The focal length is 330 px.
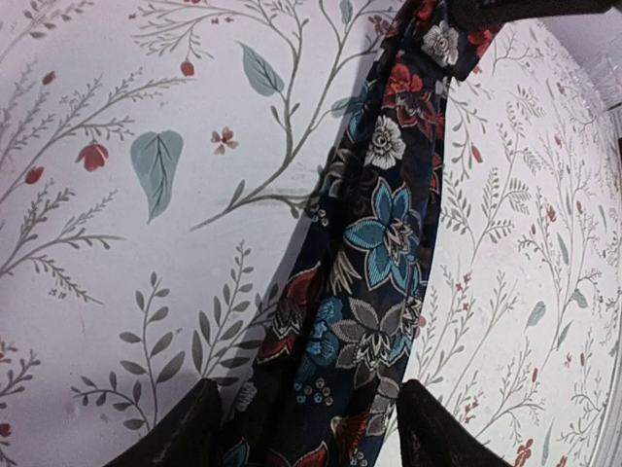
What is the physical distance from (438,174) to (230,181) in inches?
3.53

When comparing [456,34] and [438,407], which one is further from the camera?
[456,34]

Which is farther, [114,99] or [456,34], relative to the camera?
[456,34]

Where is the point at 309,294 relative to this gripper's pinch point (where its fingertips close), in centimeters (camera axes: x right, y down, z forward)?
(0.0, -3.1, 1.3)

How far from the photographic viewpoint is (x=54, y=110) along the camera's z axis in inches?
3.83

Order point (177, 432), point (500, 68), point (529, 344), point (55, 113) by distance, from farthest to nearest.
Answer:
1. point (500, 68)
2. point (529, 344)
3. point (55, 113)
4. point (177, 432)

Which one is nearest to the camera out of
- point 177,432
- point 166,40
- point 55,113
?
point 177,432

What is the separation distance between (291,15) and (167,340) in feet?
0.518

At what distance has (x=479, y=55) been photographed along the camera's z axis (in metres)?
0.141

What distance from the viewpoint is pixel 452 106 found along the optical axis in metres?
0.169

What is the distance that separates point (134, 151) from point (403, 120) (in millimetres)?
106

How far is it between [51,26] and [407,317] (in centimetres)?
20.1

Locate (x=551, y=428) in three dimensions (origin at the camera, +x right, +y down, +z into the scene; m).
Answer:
(0.154, 0.126, 0.143)

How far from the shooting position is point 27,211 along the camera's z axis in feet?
0.286

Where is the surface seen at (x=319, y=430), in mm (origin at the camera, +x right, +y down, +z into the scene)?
(4, 63, 91)

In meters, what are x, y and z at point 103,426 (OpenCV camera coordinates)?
(-0.066, 0.064, 0.080)

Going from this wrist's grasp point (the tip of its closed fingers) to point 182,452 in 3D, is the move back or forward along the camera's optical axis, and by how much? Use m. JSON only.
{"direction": "back", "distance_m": 0.032}

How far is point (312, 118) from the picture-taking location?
13.4cm

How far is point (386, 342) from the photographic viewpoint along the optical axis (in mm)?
105

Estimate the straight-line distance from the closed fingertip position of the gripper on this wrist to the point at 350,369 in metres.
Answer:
0.016

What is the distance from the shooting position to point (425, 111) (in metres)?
0.136

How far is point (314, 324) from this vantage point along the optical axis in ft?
0.332

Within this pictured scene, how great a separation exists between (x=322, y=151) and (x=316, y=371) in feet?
0.272

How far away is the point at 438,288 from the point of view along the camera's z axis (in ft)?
0.442

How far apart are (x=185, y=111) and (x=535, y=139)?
0.231 meters

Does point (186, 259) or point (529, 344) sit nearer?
point (186, 259)

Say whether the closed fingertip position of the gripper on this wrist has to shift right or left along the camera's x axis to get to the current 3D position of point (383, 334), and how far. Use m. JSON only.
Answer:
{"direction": "right", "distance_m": 0.025}
